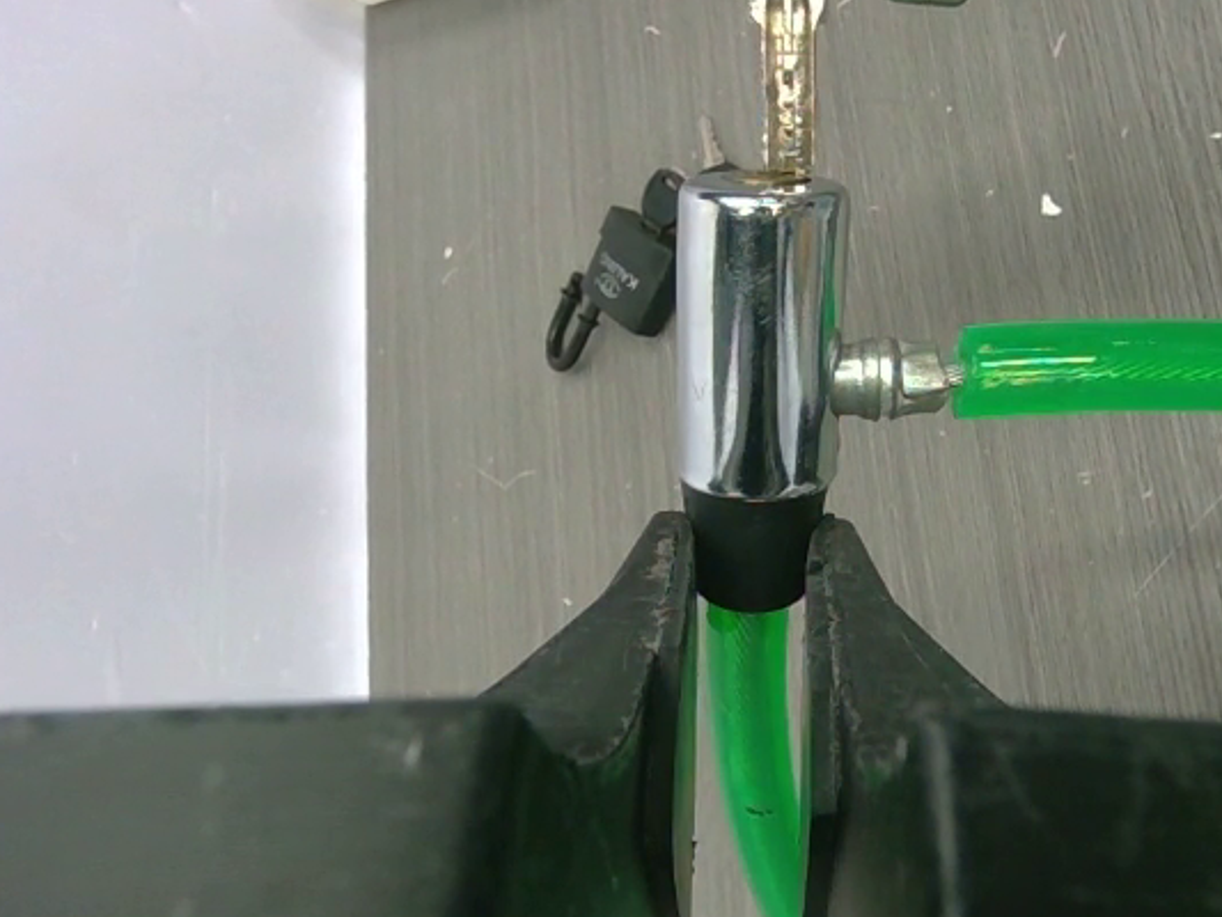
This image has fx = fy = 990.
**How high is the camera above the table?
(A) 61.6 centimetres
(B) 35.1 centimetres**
B

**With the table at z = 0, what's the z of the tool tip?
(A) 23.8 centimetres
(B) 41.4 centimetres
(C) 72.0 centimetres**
A

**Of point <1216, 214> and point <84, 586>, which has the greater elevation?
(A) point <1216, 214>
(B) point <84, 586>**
B

